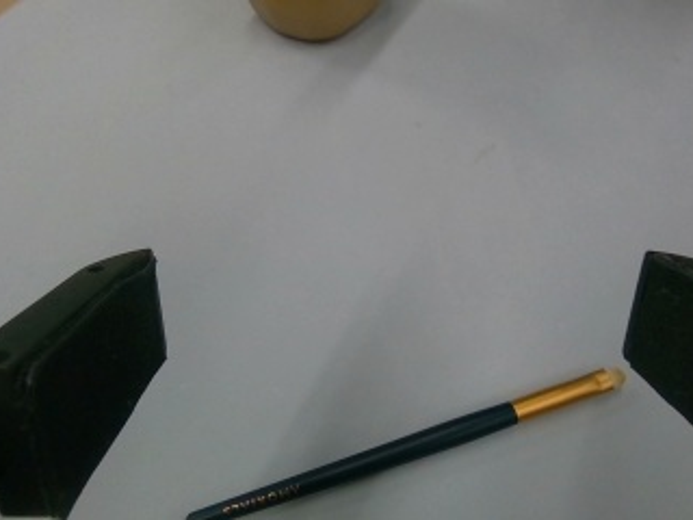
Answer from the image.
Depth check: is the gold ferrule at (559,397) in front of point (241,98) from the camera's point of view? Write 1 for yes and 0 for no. 1
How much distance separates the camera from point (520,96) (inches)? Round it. Around 9 in.
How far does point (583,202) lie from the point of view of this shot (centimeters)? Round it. 20 cm.
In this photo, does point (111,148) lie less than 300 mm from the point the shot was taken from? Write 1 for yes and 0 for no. 1
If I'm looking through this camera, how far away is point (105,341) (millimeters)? 73 mm, roughly.
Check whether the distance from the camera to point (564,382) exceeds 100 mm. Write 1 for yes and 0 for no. 1
